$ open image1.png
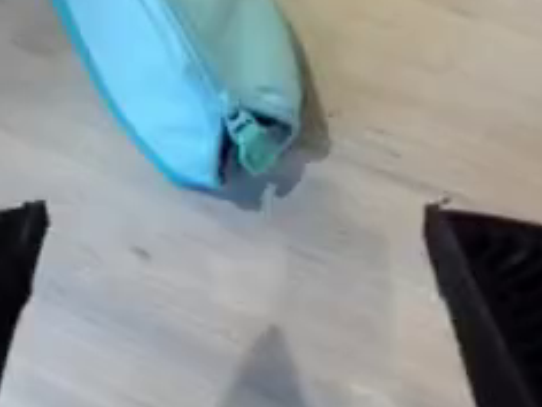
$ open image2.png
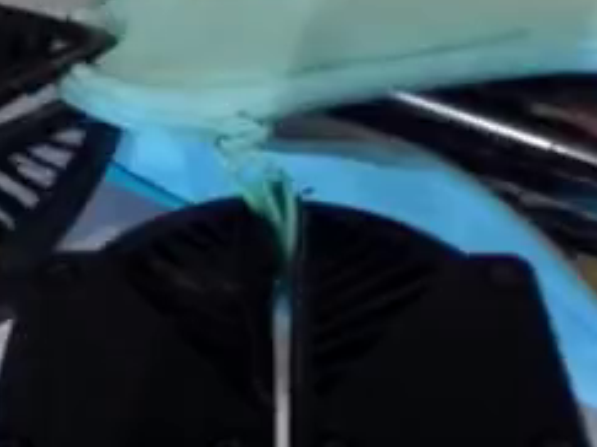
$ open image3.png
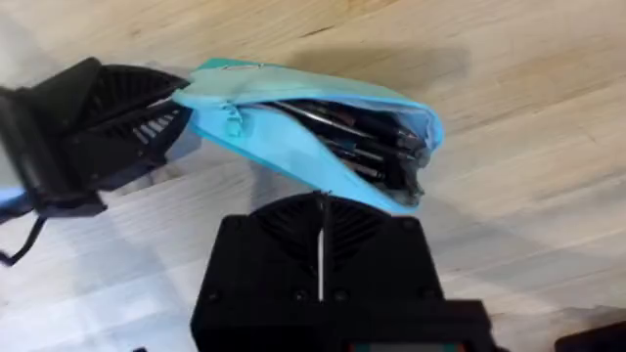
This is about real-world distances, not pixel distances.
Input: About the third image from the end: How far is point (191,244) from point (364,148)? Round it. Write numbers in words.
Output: nine centimetres
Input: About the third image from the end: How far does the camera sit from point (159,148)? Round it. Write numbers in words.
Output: thirty-seven centimetres
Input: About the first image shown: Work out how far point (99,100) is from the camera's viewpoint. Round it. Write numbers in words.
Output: forty-three centimetres
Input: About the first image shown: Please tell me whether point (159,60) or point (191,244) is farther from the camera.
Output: point (191,244)
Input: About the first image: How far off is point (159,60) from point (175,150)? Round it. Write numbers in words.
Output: four centimetres
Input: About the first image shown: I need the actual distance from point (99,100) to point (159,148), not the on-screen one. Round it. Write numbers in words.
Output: eight centimetres
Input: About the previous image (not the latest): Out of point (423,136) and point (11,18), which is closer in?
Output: point (11,18)
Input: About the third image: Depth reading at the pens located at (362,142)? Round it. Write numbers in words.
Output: thirty-two centimetres
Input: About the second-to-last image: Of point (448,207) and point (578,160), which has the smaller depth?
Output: point (448,207)
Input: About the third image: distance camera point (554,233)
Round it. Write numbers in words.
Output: thirty-seven centimetres
